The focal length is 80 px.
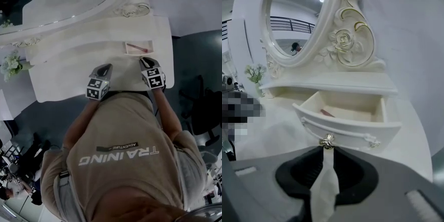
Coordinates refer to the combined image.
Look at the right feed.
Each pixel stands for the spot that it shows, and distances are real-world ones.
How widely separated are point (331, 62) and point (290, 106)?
23.7 centimetres

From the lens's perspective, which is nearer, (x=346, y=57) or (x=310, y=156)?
(x=310, y=156)

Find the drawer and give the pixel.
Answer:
[348, 127]

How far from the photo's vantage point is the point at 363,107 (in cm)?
17.2

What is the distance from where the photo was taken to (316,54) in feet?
0.811

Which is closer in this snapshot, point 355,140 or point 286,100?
point 355,140

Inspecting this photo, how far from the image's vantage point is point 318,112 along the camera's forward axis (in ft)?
0.634

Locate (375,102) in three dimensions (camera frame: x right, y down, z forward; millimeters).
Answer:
(89, -18, 148)

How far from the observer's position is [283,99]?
1.184 feet

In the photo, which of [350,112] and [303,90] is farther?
[303,90]

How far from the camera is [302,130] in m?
0.188

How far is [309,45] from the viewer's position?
218 mm

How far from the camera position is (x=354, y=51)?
191 millimetres

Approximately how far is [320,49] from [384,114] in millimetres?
287

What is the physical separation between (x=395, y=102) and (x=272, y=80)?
2.467 feet

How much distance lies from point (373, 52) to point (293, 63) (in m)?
0.335

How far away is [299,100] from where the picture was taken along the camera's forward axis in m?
0.321

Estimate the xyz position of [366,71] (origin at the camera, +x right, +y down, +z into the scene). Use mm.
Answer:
(106, -124, 213)
